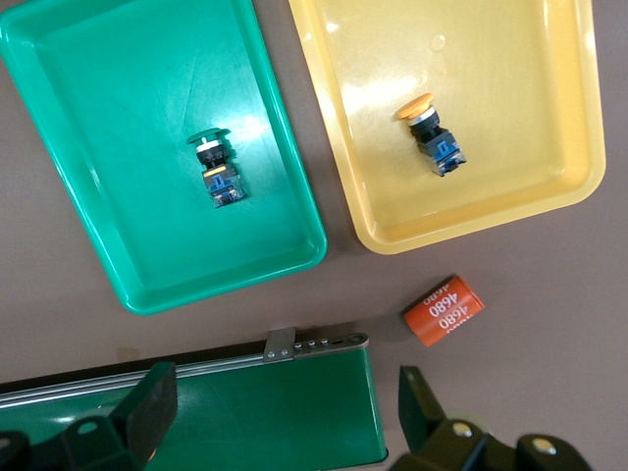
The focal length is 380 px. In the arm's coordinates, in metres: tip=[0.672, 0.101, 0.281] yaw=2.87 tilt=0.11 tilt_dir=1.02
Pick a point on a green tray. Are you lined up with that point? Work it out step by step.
Green tray: at (119, 78)
Spot straight below the gripper: (311, 237)
Offset right in the picture ≈ -0.201 m
Offset up in the picture ≈ 0.171 m
Picture right, in the arm's axes = (cos(yaw), sin(yaw)) = (cos(2.87), sin(2.87)) = (-0.963, 0.268)
Picture up, in the arm's axes = (-sin(yaw), cos(yaw)) = (-0.268, -0.963)
Move = offset right × picture right + offset up × picture up = -0.201 × (-0.963, 0.268) + 0.171 × (-0.268, -0.963) = (0.148, -0.219) m
New position = tip + move = (0.672, 0.101) + (0.148, -0.219) = (0.820, -0.118) m
Length of the move = √(0.148² + (-0.219)²) = 0.264 m
Lined up (within 0.02 m)? 0.264 ≥ 0.02, so no
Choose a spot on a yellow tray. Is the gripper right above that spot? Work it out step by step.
Yellow tray: at (508, 66)
Spot straight below the gripper: (311, 237)
Offset right in the picture ≈ 0.204 m
Offset up in the picture ≈ 0.178 m
Picture right, in the arm's axes = (cos(yaw), sin(yaw)) = (cos(2.87), sin(2.87)) = (-0.963, 0.268)
Picture up, in the arm's axes = (-sin(yaw), cos(yaw)) = (-0.268, -0.963)
Move = offset right × picture right + offset up × picture up = 0.204 × (-0.963, 0.268) + 0.178 × (-0.268, -0.963) = (-0.244, -0.117) m
New position = tip + move = (0.672, 0.101) + (-0.244, -0.117) = (0.428, -0.016) m
Length of the move = √((-0.244)² + (-0.117)²) = 0.271 m
Lined up (within 0.02 m)? 0.271 ≥ 0.02, so no
